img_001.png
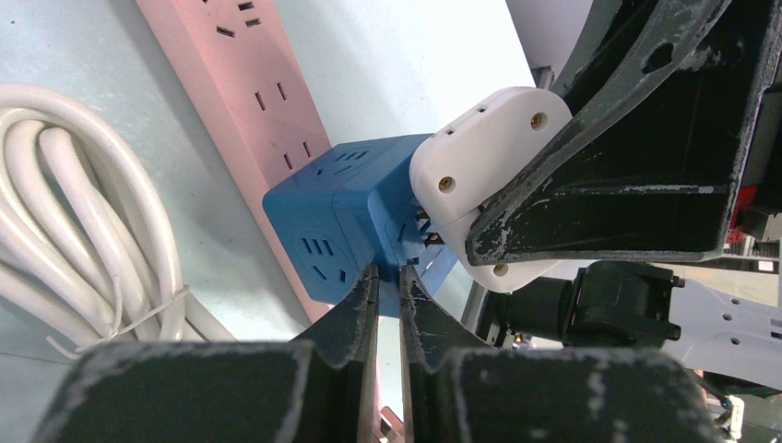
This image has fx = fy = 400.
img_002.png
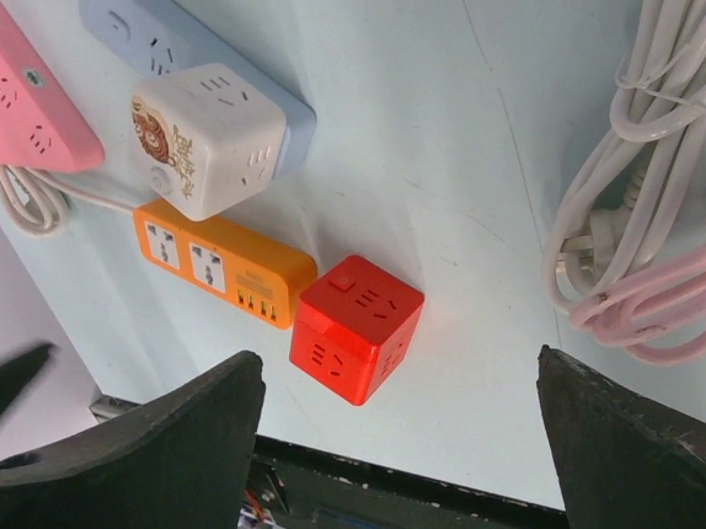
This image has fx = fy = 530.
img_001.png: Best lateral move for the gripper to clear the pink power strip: right.
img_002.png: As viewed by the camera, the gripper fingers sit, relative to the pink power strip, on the right.
